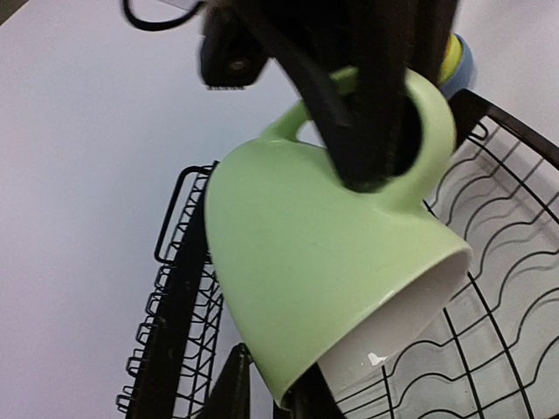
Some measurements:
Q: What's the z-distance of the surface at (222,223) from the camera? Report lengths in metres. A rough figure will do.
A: 0.10 m.
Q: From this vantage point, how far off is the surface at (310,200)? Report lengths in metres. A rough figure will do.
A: 0.08 m.
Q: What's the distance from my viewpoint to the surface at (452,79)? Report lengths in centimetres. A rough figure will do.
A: 30 cm.
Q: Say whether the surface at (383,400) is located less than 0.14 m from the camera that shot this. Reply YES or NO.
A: NO.
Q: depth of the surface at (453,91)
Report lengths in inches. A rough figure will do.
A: 13 in.
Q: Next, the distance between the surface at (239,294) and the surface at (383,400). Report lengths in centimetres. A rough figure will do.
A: 27 cm.
